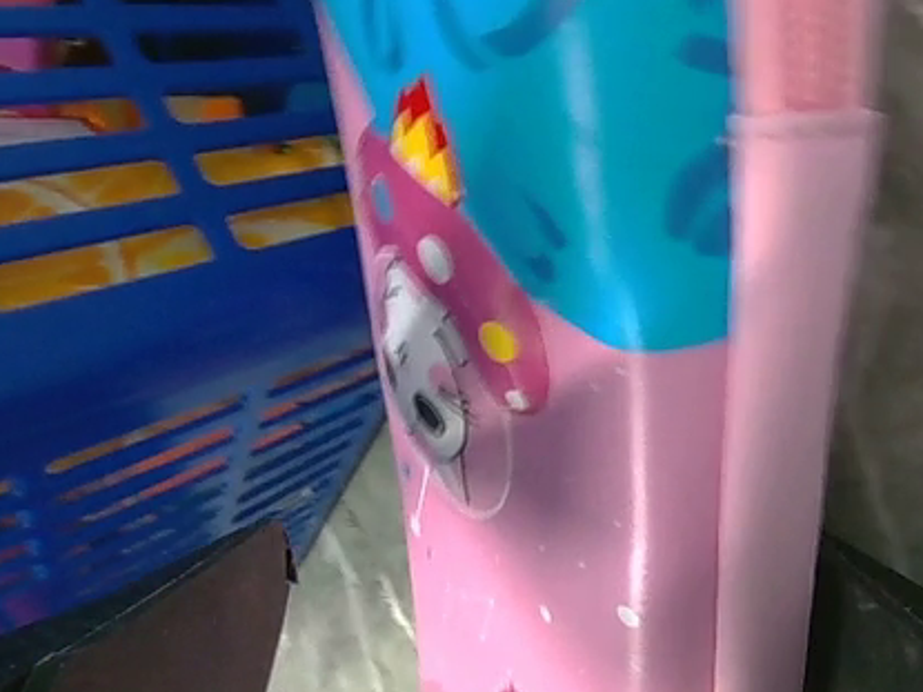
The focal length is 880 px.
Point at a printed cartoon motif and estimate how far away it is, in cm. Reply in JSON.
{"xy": [457, 328], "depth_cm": 12.6}
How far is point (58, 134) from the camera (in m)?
0.155
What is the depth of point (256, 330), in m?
0.161
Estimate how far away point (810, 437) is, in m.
0.099
